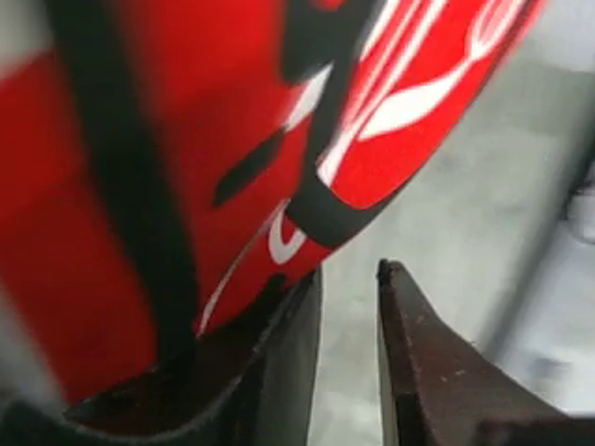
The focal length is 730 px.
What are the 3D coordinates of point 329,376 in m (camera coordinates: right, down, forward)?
(0.009, 0.043, 0.208)

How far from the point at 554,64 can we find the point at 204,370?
1.023ft

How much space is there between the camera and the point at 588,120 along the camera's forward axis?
556 millimetres

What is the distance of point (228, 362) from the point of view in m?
0.091

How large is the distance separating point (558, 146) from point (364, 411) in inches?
11.22

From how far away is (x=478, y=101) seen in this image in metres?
0.246

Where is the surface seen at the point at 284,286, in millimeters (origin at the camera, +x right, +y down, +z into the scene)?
(-2, 10, 123)

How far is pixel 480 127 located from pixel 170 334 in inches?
7.34

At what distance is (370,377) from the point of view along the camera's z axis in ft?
0.810

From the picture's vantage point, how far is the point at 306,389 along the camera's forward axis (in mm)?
126

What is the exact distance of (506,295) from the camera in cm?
47.6

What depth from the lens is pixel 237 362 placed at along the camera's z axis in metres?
0.091

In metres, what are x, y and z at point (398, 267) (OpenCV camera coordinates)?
(0.019, 0.008, 0.137)

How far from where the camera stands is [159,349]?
99mm

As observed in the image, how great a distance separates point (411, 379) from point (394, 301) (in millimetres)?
30

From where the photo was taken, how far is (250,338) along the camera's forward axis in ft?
0.328
